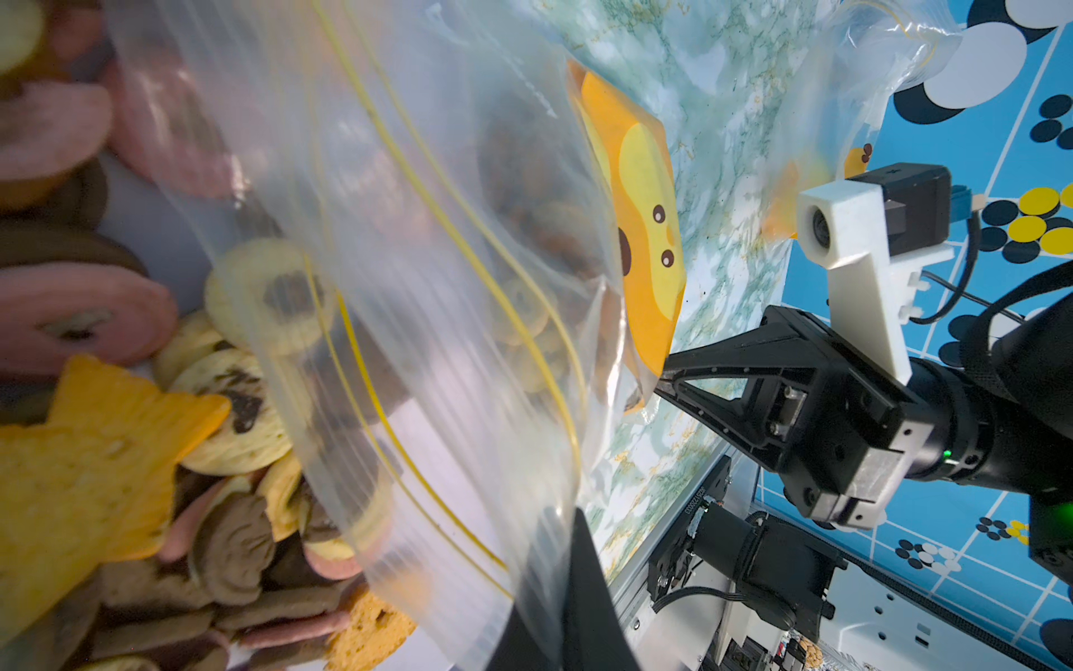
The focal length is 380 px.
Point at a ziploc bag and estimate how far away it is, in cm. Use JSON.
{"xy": [884, 43], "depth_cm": 31.4}
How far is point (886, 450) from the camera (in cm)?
16.4
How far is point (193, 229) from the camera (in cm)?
9.3
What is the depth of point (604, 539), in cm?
31.9
